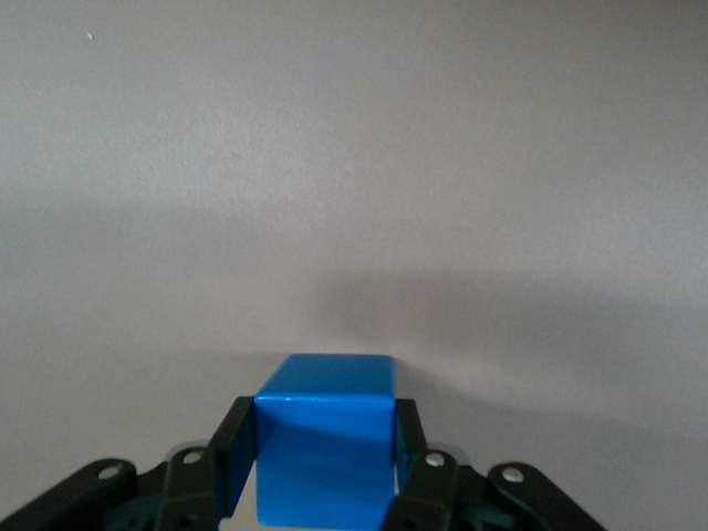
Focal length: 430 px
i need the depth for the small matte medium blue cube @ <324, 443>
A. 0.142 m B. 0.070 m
A
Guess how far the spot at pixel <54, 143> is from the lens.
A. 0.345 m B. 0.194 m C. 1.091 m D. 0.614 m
B
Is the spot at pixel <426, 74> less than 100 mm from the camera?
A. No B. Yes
A
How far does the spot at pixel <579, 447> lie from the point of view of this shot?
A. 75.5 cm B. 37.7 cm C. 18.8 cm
C
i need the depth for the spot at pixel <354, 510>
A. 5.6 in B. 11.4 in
A
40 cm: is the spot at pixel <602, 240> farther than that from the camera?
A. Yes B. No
B
